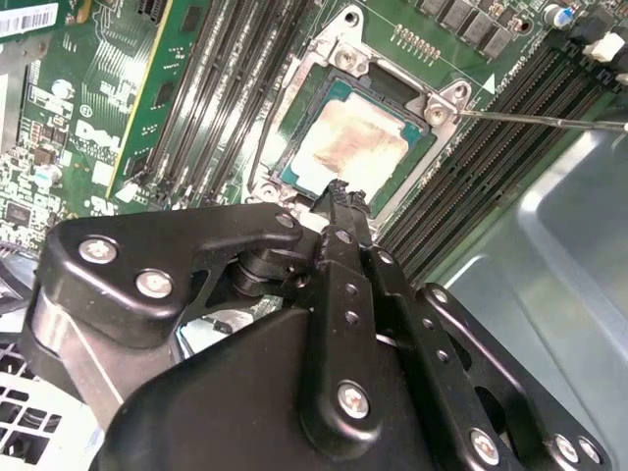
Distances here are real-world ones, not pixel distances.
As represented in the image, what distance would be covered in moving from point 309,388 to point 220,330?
0.657ft

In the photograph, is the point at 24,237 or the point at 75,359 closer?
the point at 75,359

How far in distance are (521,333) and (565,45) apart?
0.12 meters

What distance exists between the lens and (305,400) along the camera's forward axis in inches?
2.44

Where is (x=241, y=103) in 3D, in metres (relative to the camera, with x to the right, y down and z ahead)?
(-0.030, -0.056, 0.167)

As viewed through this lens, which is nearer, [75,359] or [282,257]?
[75,359]

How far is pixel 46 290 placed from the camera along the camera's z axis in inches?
2.62

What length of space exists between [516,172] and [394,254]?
73 mm

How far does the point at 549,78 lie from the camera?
0.526ft

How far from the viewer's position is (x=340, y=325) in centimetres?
7.8

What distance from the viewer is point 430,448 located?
2.70 inches

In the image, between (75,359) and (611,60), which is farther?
(611,60)

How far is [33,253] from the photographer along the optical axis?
215 mm

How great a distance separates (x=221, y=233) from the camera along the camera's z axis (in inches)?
3.70

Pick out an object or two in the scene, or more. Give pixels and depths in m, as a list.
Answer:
- cpu [359,142]: 0.171 m

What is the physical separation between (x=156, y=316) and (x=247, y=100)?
0.12 meters

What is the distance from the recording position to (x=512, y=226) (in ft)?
0.65

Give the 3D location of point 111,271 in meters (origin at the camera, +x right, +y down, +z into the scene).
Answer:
(-0.034, 0.006, 0.066)
